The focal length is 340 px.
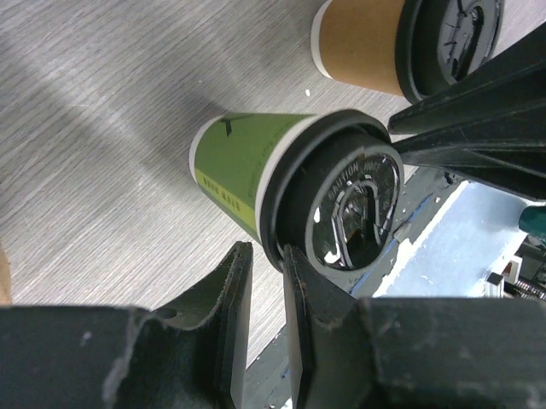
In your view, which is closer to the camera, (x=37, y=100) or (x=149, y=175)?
(x=37, y=100)

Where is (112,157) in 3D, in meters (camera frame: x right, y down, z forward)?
(-0.097, -0.029, 0.200)

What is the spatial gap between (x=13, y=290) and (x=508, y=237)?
0.831 m

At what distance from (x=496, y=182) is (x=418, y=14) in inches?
3.96

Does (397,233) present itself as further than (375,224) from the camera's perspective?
Yes

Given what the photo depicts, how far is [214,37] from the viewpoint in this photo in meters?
0.214

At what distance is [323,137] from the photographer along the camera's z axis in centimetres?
14.1

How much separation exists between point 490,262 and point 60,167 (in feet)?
2.579

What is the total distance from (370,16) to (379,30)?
1.3cm

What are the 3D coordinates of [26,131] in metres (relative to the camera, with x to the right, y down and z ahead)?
(-0.127, -0.038, 0.170)

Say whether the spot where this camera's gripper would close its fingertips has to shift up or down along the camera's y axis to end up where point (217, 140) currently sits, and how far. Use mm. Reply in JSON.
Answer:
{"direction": "up", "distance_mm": 56}

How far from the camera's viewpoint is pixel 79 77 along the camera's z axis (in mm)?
177

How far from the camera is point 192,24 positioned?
7.99 inches

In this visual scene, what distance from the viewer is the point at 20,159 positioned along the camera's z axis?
173mm

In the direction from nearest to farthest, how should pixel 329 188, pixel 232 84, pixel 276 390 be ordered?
pixel 329 188 < pixel 232 84 < pixel 276 390

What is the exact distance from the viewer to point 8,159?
0.169 meters

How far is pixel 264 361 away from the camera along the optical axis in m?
0.359

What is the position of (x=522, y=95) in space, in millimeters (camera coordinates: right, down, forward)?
(102, -45, 135)

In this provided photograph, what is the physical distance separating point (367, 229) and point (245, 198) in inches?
2.53

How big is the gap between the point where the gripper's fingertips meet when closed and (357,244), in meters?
0.050

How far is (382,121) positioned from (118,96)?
259 millimetres

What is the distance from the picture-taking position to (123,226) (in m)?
0.218

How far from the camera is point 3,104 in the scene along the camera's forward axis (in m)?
0.161

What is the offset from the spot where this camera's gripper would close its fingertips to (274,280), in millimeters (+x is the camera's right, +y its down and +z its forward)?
(4, 54, 177)

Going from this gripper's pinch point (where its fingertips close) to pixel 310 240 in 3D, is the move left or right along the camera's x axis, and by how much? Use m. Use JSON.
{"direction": "right", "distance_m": 0.018}

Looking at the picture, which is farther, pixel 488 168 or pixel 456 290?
pixel 456 290

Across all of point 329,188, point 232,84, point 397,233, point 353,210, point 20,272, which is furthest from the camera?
point 397,233
